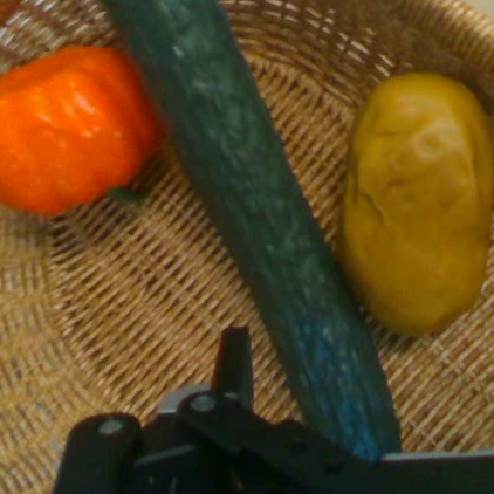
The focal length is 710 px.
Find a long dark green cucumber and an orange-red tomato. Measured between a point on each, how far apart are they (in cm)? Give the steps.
Long dark green cucumber: at (239, 164), depth ≈ 25.2 cm
Orange-red tomato: at (57, 125), depth ≈ 26.6 cm
Offset in the image plane ≈ 7.0 cm
Depth offset = 26.6 − 25.2 = 1.4 cm
Total distance = √(offset in the image plane² + depth offset²) = √(7.0² + 1.4²) = 7.1 cm
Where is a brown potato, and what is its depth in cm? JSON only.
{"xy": [420, 201], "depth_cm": 23.2}
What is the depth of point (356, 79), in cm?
29.6
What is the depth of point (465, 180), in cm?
23.0
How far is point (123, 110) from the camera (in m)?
0.278
